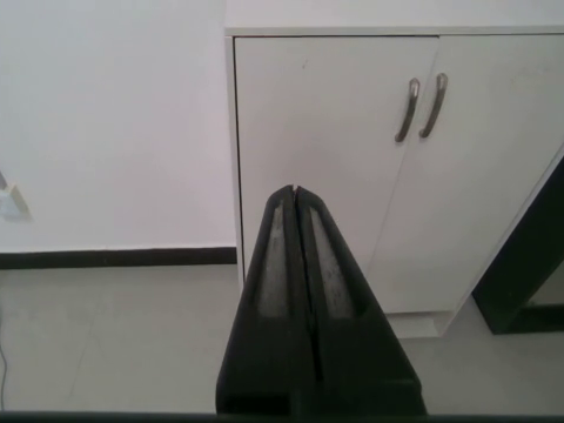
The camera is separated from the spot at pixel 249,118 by 47.1 centimeters.
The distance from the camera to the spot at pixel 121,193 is 87.7 centimeters.
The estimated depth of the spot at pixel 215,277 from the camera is 103.7 centimeters.
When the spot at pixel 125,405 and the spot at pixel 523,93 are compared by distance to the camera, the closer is the spot at pixel 523,93.
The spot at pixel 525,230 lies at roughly 84.1 centimeters from the camera.
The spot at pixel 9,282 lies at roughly 99.1 centimeters from the camera.
